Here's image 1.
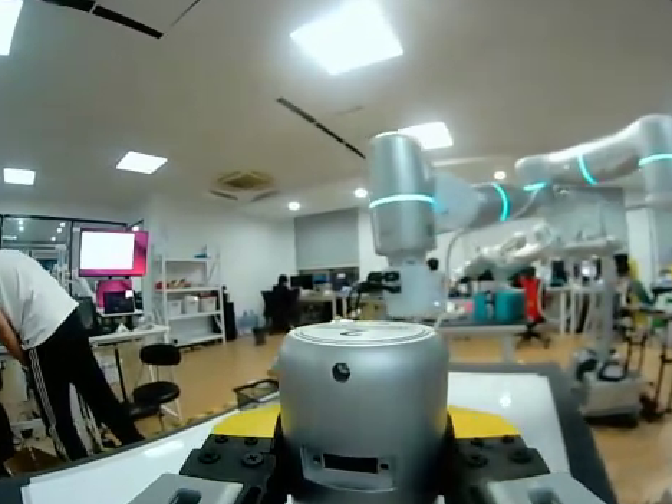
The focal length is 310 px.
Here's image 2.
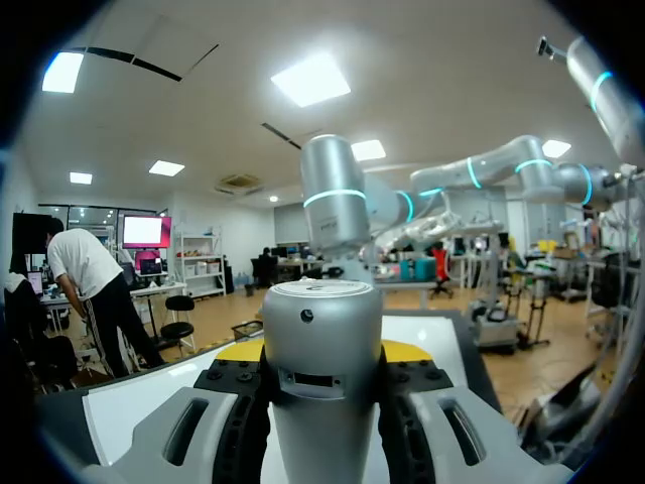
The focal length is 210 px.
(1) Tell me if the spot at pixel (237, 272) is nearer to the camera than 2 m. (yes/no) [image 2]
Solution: No.
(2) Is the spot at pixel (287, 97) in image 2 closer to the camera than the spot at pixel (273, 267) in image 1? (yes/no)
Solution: Yes.
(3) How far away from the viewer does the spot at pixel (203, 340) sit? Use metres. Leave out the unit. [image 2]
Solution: 2.12
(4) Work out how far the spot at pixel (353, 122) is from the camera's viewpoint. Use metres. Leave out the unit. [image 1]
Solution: 3.00
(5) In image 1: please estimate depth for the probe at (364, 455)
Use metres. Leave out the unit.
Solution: 0.06
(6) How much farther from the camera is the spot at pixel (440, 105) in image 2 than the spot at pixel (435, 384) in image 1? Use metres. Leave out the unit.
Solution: 1.76
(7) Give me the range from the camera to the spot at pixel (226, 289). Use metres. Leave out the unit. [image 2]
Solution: 4.92
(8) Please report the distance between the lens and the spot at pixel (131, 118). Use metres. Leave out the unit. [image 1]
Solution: 2.29
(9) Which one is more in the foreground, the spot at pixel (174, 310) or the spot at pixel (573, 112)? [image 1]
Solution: spot at pixel (573, 112)
